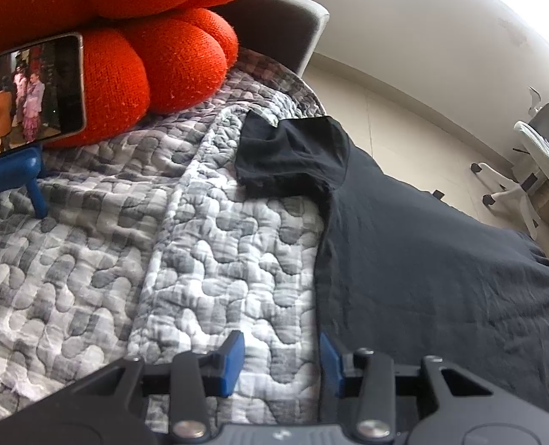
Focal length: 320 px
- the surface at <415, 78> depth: 183.4 cm.
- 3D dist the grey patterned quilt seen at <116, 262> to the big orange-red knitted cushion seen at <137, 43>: 23.1 cm.
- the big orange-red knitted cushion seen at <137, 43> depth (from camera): 27.2 cm.
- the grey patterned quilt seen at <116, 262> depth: 20.9 cm.
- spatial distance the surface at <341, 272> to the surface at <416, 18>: 208.3 cm.
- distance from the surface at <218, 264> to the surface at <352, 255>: 10.7 cm.
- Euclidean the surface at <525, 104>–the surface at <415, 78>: 90.1 cm.
